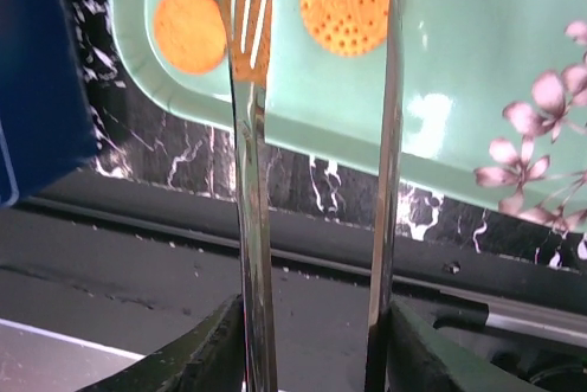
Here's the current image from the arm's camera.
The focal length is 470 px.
> Is the green tray at 549,79 too far for the gripper's fingertips, given they can travel 40 centimeters at most? (yes/no)
No.
> From the orange cookie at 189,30, is the gripper toward the left or right edge of the image?
right
